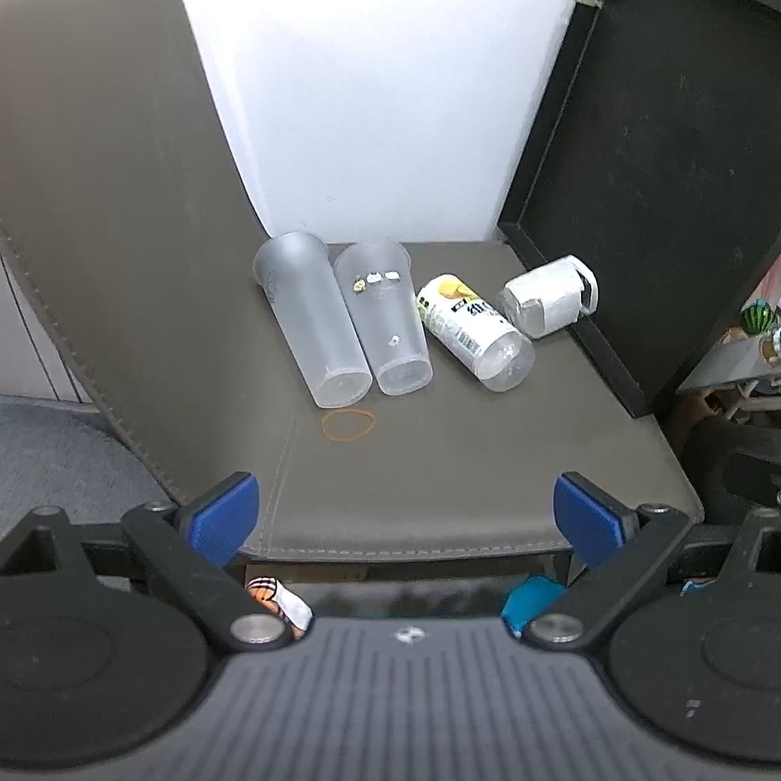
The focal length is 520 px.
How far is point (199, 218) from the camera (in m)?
0.417
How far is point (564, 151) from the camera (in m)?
0.589
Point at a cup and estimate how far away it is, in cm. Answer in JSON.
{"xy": [293, 271], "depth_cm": 50.2}
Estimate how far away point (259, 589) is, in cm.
32.9
